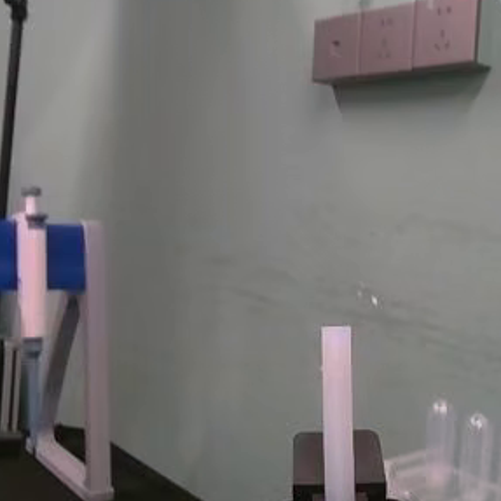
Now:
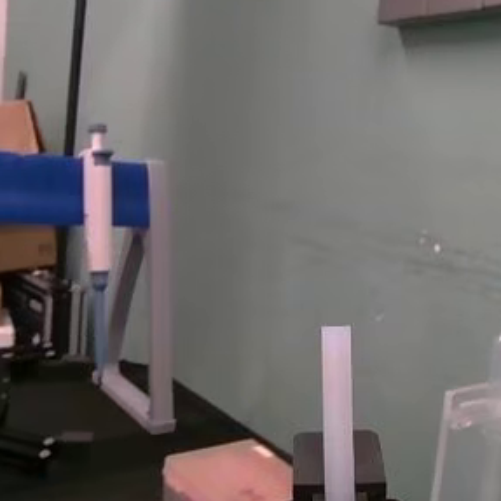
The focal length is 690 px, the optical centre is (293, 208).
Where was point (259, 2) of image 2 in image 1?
[195, 58]
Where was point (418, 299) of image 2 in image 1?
[357, 352]
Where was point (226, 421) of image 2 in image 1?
[167, 486]
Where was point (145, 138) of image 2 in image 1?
[80, 190]
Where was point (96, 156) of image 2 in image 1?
[30, 220]
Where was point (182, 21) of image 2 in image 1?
[118, 75]
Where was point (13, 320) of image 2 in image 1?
out of view
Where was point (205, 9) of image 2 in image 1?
[141, 64]
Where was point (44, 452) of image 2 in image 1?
out of view
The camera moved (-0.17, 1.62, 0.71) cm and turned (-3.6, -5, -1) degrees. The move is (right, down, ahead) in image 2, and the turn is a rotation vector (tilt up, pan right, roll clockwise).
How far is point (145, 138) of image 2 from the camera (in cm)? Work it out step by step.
Match in image 1: (80, 190)
Lens distortion: small
Without the rotation = (80, 190) rotated by (3.6, 5, 1) degrees = (144, 144)
Shift in y = 144 - 138 = 6 px, too small to triangulate
Depth by eye ≈ 156.0 cm
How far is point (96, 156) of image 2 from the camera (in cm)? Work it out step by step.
Match in image 1: (30, 220)
Lens distortion: small
Without the rotation = (30, 220) rotated by (3.6, 5, 1) degrees = (97, 173)
Shift in y = 173 - 156 = 17 px
Pixels from centre = 173 - 208 = -35 px
Depth = (focal length * move down - pixels from centre * move ahead) / shift = (690 * 1.62 - (-35) * 0.71) / 17 = (1117.8 - (-24.85)) / 17 = 1142.65 / 17 = 67.2 cm
